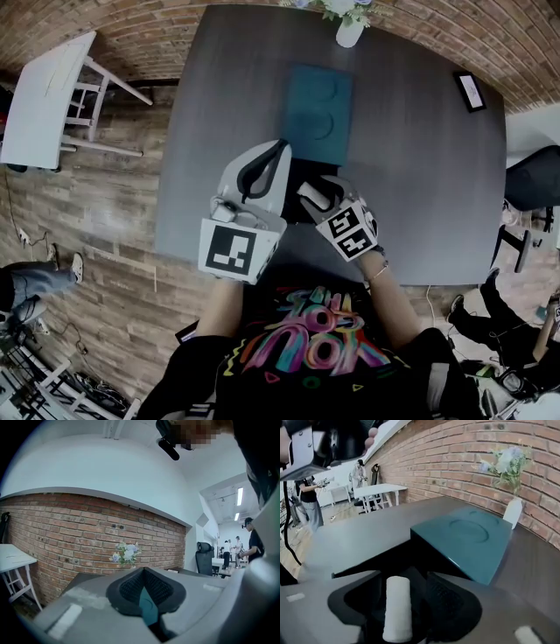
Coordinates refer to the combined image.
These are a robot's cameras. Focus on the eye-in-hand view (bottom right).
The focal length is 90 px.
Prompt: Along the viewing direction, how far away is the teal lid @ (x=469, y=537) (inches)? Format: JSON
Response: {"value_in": 6.1}

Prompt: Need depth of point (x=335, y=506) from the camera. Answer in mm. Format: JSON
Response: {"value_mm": 2604}

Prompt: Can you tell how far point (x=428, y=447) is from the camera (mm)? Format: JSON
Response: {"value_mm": 559}

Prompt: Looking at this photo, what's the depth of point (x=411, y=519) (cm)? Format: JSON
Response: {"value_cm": 34.7}

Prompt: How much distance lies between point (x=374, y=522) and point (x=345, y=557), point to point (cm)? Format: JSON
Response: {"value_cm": 17.1}

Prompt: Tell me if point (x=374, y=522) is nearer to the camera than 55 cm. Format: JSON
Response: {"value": true}

